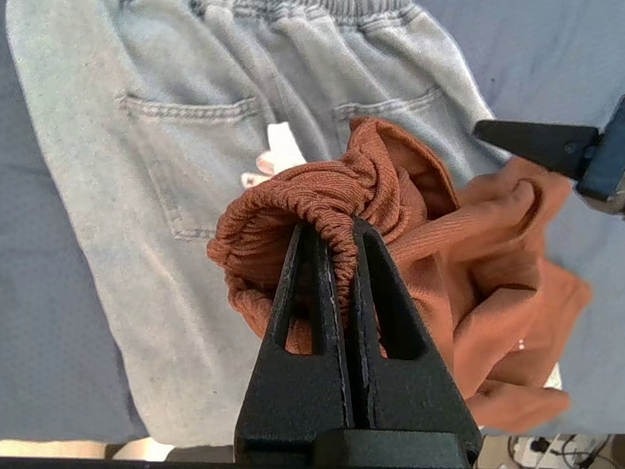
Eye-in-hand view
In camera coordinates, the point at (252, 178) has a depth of 35.2 cm.
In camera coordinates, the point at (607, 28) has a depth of 50.6 cm.
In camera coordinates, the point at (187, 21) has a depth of 31.1 cm.
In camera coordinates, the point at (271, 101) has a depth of 36.0 cm.
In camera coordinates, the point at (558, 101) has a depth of 49.2 cm.
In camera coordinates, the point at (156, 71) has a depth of 31.0 cm.
